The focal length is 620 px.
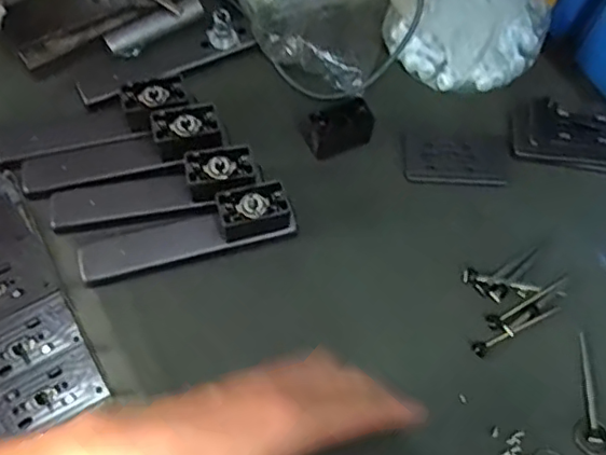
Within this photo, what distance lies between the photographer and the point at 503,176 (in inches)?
20.74

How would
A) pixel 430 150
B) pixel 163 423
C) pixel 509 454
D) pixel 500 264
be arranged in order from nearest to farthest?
pixel 163 423 → pixel 509 454 → pixel 500 264 → pixel 430 150

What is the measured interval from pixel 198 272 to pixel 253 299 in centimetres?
4.8

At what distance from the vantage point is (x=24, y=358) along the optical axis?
47.3 cm

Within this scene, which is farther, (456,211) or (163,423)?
(456,211)

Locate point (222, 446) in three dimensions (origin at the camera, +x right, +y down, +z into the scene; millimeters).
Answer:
(-41, 111, 313)

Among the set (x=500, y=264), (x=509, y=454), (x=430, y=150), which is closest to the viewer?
(x=509, y=454)

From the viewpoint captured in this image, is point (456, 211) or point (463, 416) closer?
point (463, 416)

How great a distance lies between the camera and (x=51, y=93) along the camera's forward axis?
53.9 centimetres

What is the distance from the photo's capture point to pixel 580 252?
0.50m

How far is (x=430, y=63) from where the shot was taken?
57.2cm

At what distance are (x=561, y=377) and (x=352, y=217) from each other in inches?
7.81

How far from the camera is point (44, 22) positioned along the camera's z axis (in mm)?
552

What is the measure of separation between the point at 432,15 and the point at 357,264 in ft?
0.80

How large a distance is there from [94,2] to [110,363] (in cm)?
32.3

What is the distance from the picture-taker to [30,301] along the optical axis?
48.4 cm

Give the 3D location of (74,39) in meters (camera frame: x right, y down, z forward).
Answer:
(-0.202, -0.167, 0.550)

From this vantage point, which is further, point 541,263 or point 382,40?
point 382,40

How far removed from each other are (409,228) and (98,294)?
0.25 metres

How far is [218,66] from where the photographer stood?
561 mm

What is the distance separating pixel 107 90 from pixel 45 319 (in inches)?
7.92

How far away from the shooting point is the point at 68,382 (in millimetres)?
468

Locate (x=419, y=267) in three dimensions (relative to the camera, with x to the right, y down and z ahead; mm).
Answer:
(92, 32, 489)
